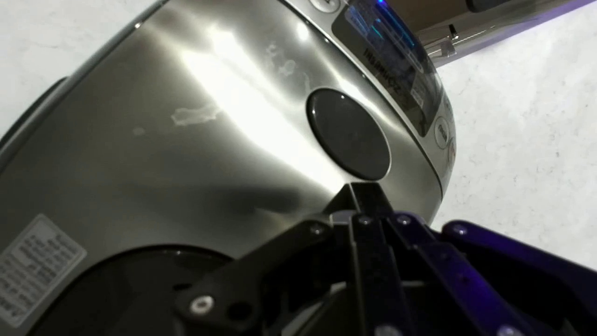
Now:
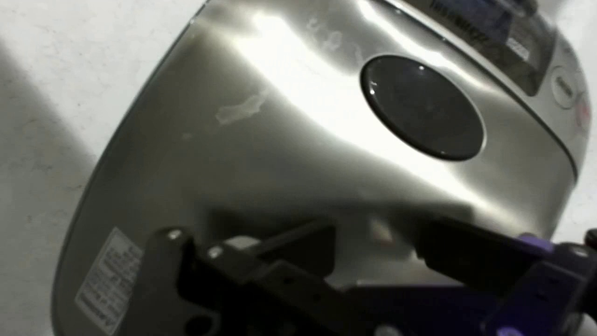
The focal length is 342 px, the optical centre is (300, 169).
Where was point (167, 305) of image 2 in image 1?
on the gripper
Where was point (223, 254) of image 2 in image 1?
on the gripper
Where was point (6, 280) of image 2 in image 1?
out of view
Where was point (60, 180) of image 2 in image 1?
out of view
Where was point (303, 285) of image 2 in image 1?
on the gripper
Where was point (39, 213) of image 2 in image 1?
out of view
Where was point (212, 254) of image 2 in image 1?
on the gripper
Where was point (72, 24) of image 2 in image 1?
out of view
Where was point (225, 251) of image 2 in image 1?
on the gripper
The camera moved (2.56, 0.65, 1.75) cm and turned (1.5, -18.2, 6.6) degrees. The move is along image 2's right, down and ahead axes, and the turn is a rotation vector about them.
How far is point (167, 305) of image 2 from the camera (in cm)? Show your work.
In image 1: it moves with the camera, so can't triangulate
Depth by eye ≈ 8.5 cm
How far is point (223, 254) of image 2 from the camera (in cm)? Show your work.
In image 1: it moves with the camera, so can't triangulate
Depth by eye ≈ 10.6 cm
